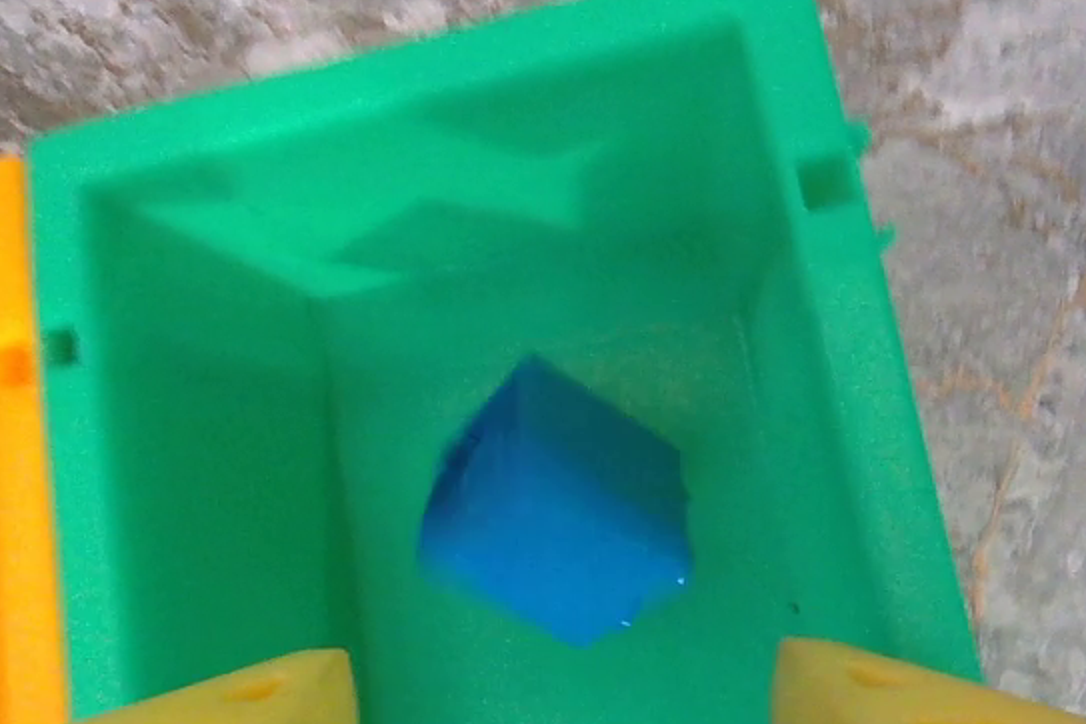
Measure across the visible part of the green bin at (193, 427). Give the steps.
Actual span: about 11.8 cm
Edge pixels: (60, 557), (909, 378)
Span in pixels = sqrt((909 - 60)^2 + (557 - 378)^2) = 868 px
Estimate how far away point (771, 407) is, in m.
0.158
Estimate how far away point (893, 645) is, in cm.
9.3
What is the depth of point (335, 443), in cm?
18.4
